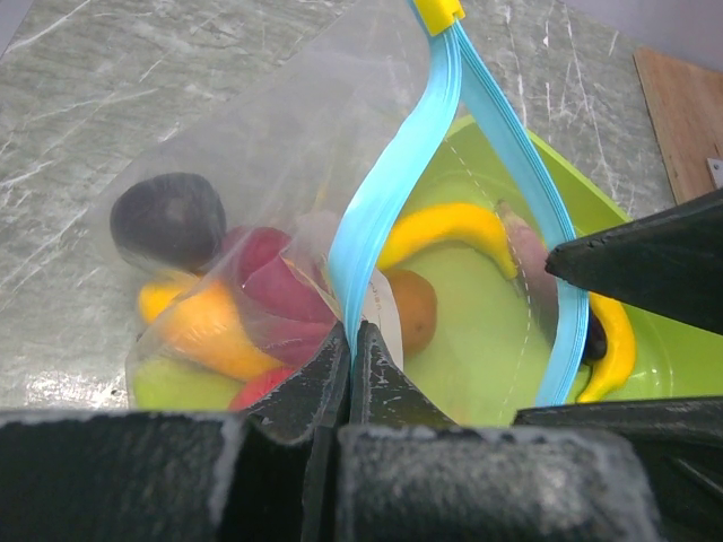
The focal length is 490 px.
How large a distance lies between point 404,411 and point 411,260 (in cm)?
35.2

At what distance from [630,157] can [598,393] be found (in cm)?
32.3

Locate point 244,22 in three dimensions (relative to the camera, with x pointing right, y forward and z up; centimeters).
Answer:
(-11.0, 46.4, 23.5)

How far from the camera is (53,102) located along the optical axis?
378 millimetres

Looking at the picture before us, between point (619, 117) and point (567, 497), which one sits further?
point (619, 117)

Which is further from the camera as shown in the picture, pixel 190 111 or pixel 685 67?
pixel 685 67

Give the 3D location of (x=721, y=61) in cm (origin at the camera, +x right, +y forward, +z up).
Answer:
(53.8, 70.1, 31.3)

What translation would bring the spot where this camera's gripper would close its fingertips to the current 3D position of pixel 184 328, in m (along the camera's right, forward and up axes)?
(-0.099, 0.128, -0.014)

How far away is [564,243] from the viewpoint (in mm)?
175

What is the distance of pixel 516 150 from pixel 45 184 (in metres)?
0.338

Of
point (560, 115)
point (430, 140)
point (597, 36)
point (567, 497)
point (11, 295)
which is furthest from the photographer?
point (597, 36)

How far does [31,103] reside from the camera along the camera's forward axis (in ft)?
1.219

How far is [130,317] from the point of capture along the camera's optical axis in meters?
0.342

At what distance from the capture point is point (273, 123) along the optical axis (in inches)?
17.15

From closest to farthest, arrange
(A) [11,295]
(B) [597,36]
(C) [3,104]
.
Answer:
1. (A) [11,295]
2. (C) [3,104]
3. (B) [597,36]

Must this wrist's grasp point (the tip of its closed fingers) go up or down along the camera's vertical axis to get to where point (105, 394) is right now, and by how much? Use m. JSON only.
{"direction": "down", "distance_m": 0.062}

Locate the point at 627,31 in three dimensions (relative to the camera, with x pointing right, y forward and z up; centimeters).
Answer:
(38.2, 68.0, 34.4)

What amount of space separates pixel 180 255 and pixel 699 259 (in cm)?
24.8

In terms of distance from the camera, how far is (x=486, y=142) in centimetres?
43.8

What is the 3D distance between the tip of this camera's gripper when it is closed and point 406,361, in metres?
0.255

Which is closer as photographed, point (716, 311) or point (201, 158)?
point (716, 311)

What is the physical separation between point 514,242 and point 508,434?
43.9cm

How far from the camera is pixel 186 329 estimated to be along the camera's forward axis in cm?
27.7

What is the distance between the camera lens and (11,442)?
34mm

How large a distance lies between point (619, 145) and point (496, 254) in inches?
11.12

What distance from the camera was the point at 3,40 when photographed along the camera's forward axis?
1.259ft

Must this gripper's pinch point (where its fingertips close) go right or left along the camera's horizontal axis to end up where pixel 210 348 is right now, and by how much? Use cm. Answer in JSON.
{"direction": "left", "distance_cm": 8.4}
